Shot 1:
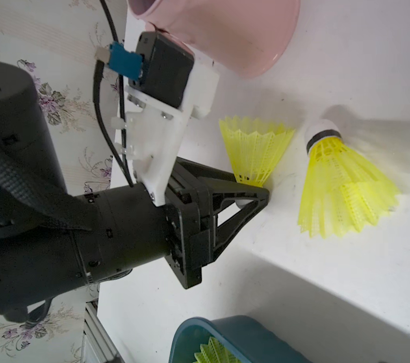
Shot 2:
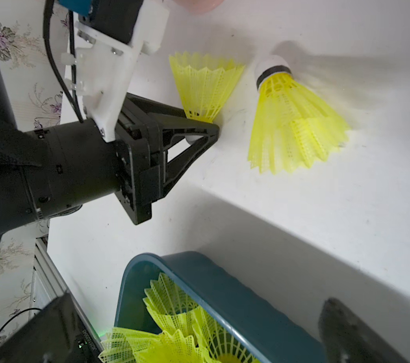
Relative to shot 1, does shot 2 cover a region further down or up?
Down.

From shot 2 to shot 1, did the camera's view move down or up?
Up.

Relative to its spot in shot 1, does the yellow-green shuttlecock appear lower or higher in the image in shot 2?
Higher.

